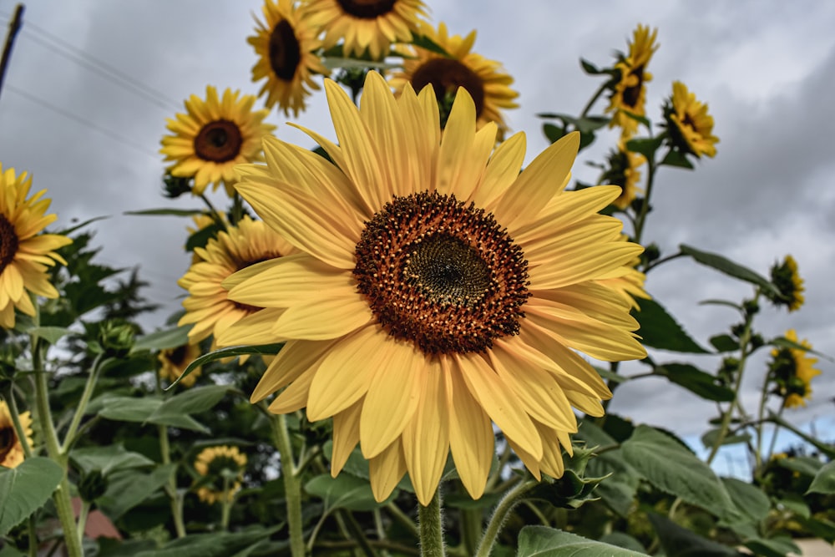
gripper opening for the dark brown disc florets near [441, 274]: 0.077 m
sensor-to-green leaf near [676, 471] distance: 0.644 m
